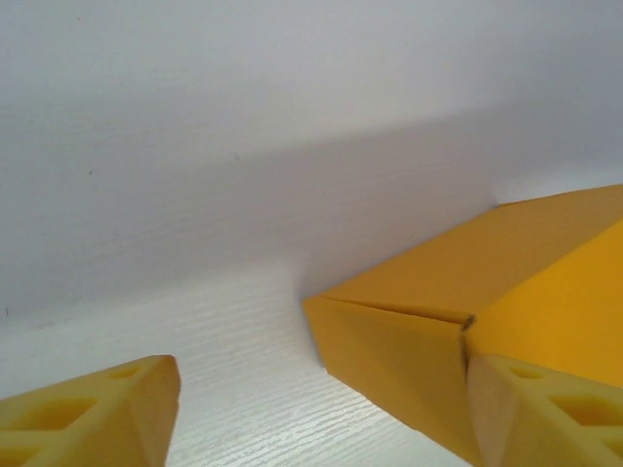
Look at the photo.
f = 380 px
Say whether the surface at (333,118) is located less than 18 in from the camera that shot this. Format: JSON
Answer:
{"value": true}
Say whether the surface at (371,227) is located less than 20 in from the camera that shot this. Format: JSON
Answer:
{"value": true}
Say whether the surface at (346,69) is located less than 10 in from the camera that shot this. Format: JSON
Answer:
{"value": true}
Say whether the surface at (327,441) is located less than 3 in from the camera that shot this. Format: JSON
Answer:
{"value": false}
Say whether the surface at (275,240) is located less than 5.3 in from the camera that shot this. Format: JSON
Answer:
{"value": false}
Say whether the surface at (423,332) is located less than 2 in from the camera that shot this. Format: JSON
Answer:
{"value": false}
